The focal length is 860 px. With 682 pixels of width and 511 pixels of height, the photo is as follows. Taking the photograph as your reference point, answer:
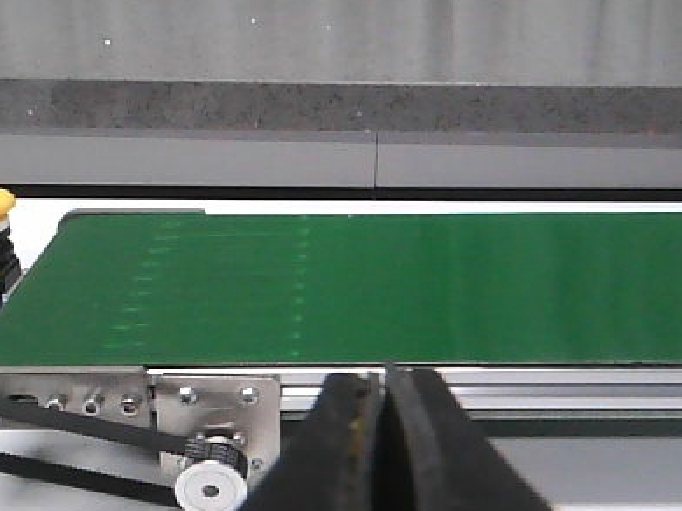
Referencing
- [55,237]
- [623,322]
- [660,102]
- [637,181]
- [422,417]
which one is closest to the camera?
[422,417]

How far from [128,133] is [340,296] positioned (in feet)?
1.07

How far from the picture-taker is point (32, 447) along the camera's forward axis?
347 millimetres

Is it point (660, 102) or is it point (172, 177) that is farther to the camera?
point (172, 177)

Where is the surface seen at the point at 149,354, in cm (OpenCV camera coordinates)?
(-7.8, 4.0, 35.5)

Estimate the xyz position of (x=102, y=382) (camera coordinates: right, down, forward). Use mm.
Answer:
(-93, 49, 343)

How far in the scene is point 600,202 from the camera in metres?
0.67

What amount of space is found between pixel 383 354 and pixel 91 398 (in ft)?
0.38

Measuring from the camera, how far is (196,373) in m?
0.34

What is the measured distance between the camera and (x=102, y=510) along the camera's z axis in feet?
1.23

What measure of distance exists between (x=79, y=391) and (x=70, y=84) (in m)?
0.36

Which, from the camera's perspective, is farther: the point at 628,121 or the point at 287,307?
the point at 628,121

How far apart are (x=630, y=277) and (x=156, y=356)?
223mm

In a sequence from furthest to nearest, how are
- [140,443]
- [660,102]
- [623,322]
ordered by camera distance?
[660,102] → [623,322] → [140,443]

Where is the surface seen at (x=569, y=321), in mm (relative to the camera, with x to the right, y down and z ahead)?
(100, 29, 374)

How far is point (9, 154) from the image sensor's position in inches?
26.39

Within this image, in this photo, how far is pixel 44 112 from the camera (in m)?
0.65

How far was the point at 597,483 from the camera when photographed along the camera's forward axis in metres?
0.38

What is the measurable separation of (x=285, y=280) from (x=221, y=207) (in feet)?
0.85

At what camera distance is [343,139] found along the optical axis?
25.71 inches

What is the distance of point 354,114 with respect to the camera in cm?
63.8

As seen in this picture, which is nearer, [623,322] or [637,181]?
[623,322]

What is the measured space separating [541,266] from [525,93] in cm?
24.2
